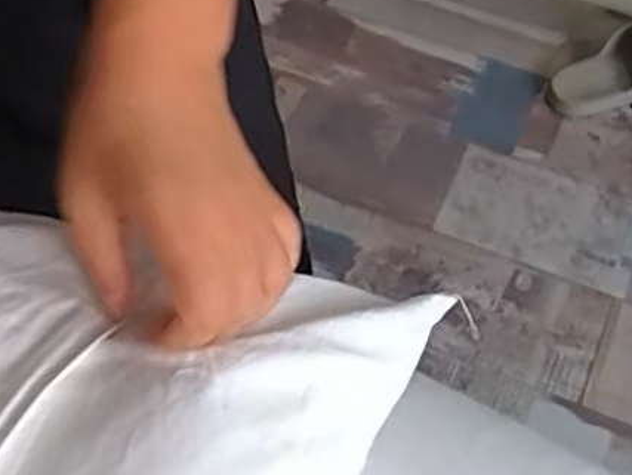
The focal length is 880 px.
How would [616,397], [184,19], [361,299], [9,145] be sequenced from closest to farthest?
[184,19] < [361,299] < [9,145] < [616,397]

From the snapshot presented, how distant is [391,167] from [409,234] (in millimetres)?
107

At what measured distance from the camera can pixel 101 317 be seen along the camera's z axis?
42.2 centimetres

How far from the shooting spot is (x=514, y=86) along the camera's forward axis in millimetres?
1296

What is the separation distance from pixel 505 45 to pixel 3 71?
3.133 ft

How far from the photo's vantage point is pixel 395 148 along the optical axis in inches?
49.00

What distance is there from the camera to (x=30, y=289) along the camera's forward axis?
0.419 meters

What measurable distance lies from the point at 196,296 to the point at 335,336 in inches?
3.60

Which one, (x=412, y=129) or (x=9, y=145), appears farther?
(x=412, y=129)

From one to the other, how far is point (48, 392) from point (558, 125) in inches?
40.17

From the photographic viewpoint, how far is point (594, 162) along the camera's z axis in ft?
4.033

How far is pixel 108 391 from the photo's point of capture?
0.387 metres

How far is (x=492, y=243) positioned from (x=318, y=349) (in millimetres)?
763

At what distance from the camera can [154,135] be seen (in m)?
0.372

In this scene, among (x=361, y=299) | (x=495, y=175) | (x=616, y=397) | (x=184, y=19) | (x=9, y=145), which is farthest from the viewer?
(x=495, y=175)

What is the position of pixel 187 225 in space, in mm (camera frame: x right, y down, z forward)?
(-53, -5, 375)

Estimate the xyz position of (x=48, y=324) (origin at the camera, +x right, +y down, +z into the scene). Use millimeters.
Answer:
(-120, 39, 408)

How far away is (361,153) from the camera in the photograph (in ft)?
4.064

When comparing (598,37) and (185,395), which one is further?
(598,37)

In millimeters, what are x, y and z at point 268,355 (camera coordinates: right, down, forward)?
(-22, 55, 413)

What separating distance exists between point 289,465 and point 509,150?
3.018 ft

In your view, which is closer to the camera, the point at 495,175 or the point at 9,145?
the point at 9,145

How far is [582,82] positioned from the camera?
1.267 m
